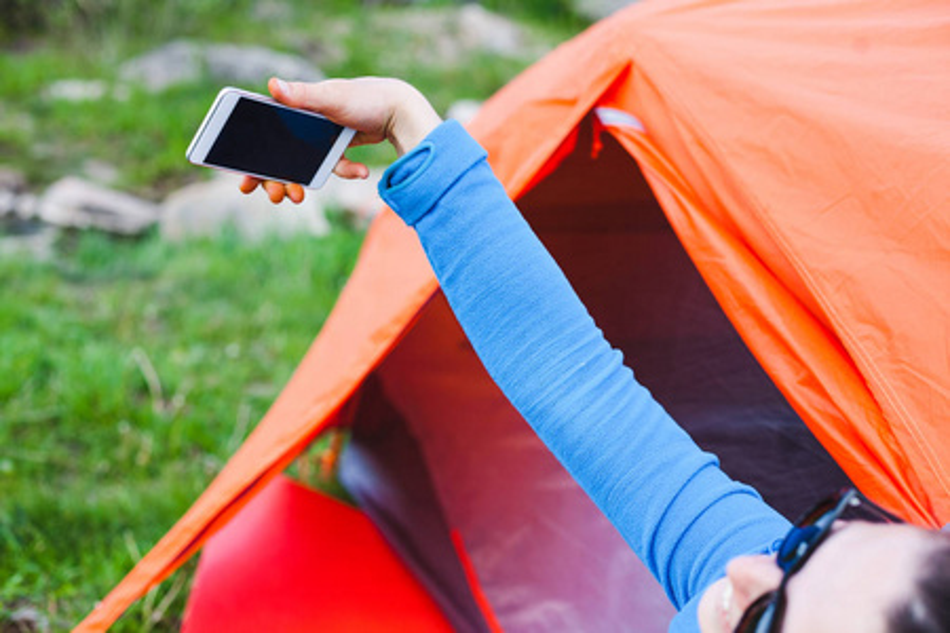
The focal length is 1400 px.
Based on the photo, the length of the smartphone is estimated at twelve centimetres.
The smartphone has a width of six centimetres.
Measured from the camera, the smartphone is one hundred thirteen centimetres away.
